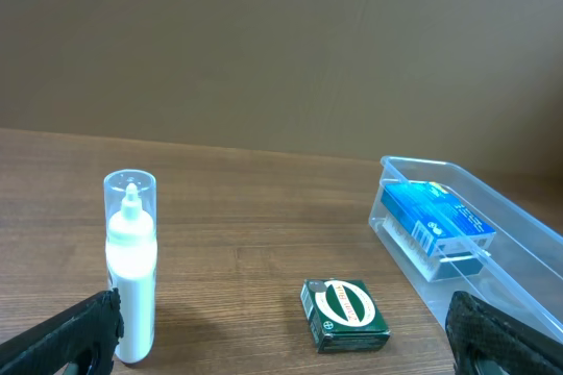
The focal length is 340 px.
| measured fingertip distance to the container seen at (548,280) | 391 millimeters. |
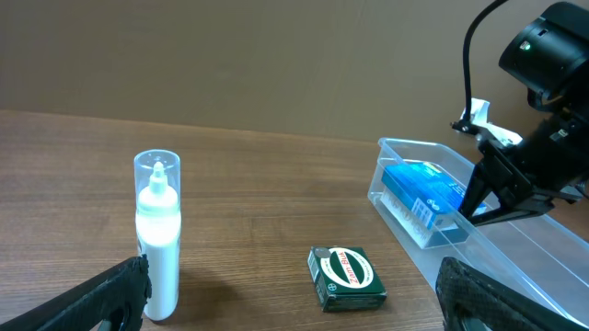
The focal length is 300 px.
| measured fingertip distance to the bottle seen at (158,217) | 138 millimeters. |
